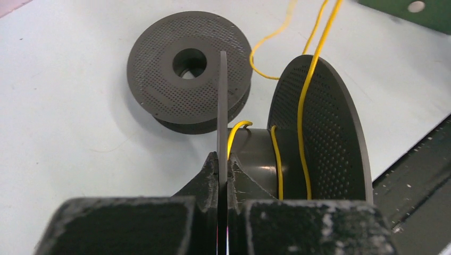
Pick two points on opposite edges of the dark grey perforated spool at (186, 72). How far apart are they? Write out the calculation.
Actual size ≈ 19.1 cm
Edges: (127, 75), (251, 69)
Size in pixels = √((251 − 127)² + (75 − 69)²) = 124 px
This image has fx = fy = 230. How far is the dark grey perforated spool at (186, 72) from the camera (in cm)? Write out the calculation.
Depth = focal length × actual size ÷ size in pixels = 230 × 19.1 ÷ 124 = 35.4 cm
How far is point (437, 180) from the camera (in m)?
0.353
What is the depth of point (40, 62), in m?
0.445
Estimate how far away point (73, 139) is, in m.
0.398
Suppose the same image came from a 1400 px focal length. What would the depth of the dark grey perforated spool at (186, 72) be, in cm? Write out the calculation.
Depth = focal length × actual size ÷ size in pixels = 1400 × 19.1 ÷ 124 = 215.6 cm
